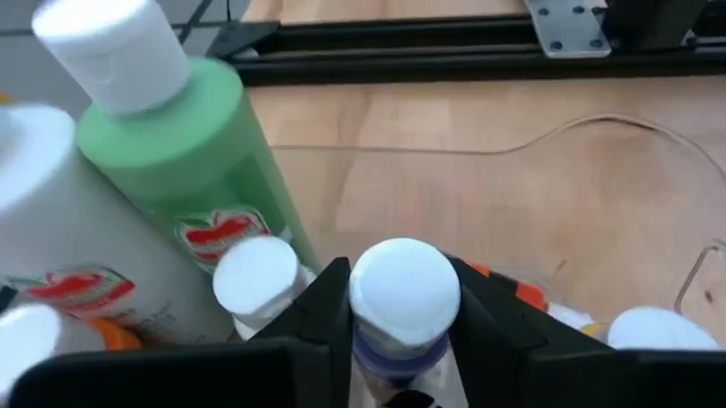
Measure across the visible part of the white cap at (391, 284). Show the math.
True size ≈ 2.5 cm
Opposite edges: (362, 255), (441, 334)
Apparent size = √((441 − 362)² + (334 − 255)²) = 112 px
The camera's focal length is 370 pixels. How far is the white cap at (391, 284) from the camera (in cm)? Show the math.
Distance from the camera = focal length × true size ÷ apparent size = 370 × 2.5 ÷ 112 = 8.3 cm
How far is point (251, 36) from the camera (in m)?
0.333
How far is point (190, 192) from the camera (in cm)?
9.8
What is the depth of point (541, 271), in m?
0.203
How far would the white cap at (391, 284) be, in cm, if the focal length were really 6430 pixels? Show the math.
Distance from the camera = focal length × true size ÷ apparent size = 6430 × 2.5 ÷ 112 = 143.5 cm
